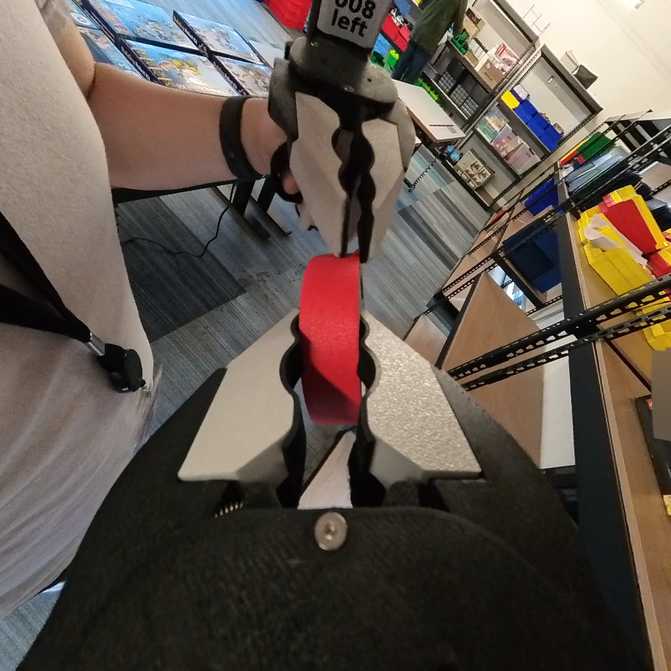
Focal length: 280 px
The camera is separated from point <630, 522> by 0.36m.
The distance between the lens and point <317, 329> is 0.12m.
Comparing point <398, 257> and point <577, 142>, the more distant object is point <577, 142>.
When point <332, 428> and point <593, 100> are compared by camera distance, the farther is point <593, 100>.
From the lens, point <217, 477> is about 0.06m away.
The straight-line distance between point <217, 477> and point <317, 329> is 0.07m.
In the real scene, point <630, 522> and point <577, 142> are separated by 6.34m, point to point.
